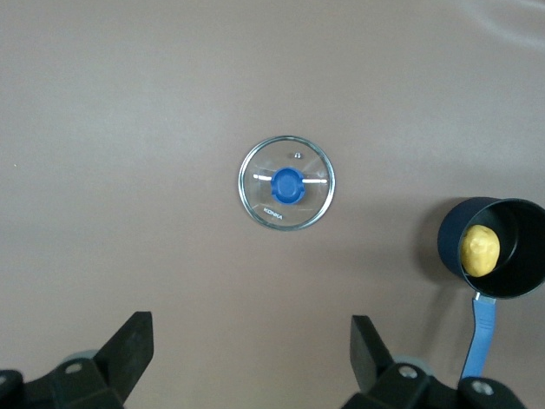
### Identify whichever of the lid at column 288, row 182 and point column 407, row 341 lies farther from the camera.
point column 407, row 341

### how far away is the lid at column 288, row 182 from point column 134, row 283
[meters] Just the number.
0.350

### What's the depth to point column 497, row 66? [meters] Just the number.
0.594

### Tell me the distance from the camera to point column 134, row 9. [meters] Just the number.
0.576

### Estimate the distance between the camera and point column 88, row 229. [meters] Just the number.
0.621

### How far is point column 324, row 150 from point column 407, row 341? [meters] Just the number.
0.407

